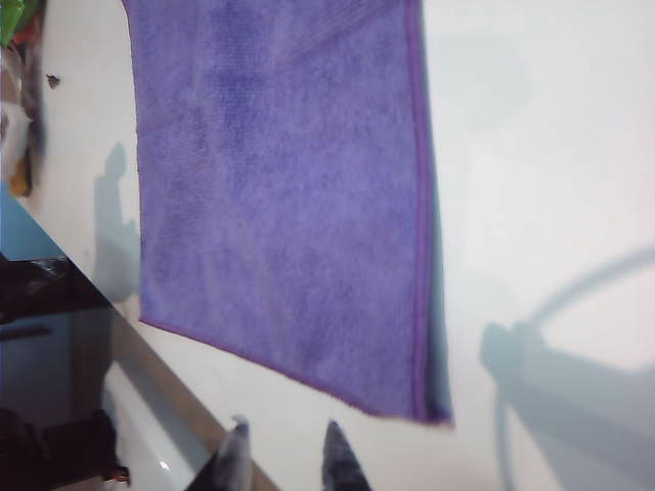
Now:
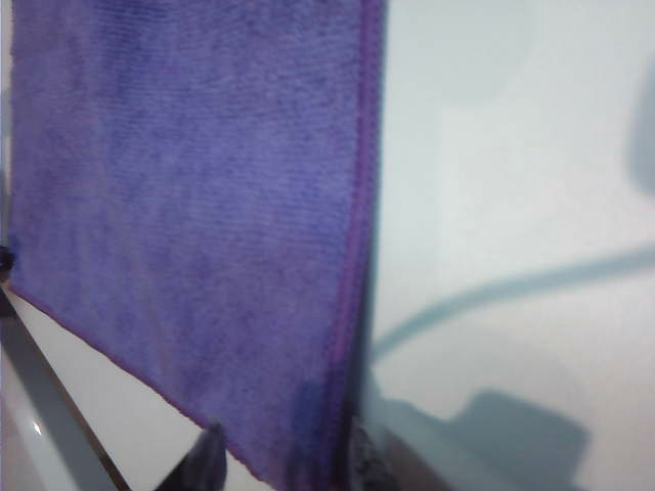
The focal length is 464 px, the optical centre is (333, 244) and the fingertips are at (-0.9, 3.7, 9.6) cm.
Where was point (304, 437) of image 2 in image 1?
[401, 366]
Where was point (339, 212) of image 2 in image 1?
[408, 196]
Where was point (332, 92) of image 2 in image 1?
[394, 115]
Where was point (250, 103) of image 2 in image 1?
[335, 135]
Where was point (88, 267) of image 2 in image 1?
[214, 285]
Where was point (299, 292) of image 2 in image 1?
[386, 260]
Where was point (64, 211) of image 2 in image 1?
[191, 245]
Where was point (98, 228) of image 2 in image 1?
[221, 253]
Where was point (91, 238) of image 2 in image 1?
[215, 262]
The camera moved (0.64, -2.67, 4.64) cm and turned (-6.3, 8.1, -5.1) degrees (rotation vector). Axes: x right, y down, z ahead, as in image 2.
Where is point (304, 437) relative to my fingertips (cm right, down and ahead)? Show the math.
In image 1: (401, 366)
Lens distortion: small
Corrected for the turn = (401, 366) rotated by (6.3, -8.1, 5.1) degrees = (326, 314)
Shift in y = 314 - 437 = -123 px
Pixels from centre = 314 - 244 = 70 px
Depth = (focal length × move down - pixels from centre × move ahead) / shift = (464 × (-2.67) - 70 × 4.64) / (-123) = (-1238.88 - 324.8) / (-123) = -1563.68 / (-123) = 12.7 cm
Right of the camera = (x - centre x) × depth / focal length = (304 - 333) × 12.7 / 464 = -0.8 cm
Down from the camera = (y - centre y) × depth / focal length = (437 - 244) × 12.7 / 464 = 5.3 cm
Offset = (right, down, depth) - fingertips = (-0.8, 5.3, 12.7) - (-0.9, 3.7, 9.6) = (0.1, 1.6, 3.1) cm
Between the fingers? no
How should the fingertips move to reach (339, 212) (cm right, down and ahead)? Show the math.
In image 1: (408, 196)
Lens distortion: small
Corrected for the turn = (408, 196) rotated by (6.3, -8.1, 5.1) degrees = (349, 149)
Shift in y = 149 - 212 = -63 px
Pixels from centre = 149 - 244 = -95 px
Depth = (focal length × move down - pixels from centre × move ahead) / shift = (464 × (-2.67) - (-95) × 4.64) / (-63) = (-1238.88 - (-440.8)) / (-63) = -798.08 / (-63) = 12.7 cm
Right of the camera = (x - centre x) × depth / focal length = (339 - 333) × 12.7 / 464 = 0.2 cm
Down from the camera = (y - centre y) × depth / focal length = (212 - 244) × 12.7 / 464 = -0.9 cm
Offset = (right, down, depth) - fingertips = (0.2, -0.9, 12.7) - (-0.9, 3.7, 9.6) = (1.1, -4.6, 3.1) cm
Between the fingers? no
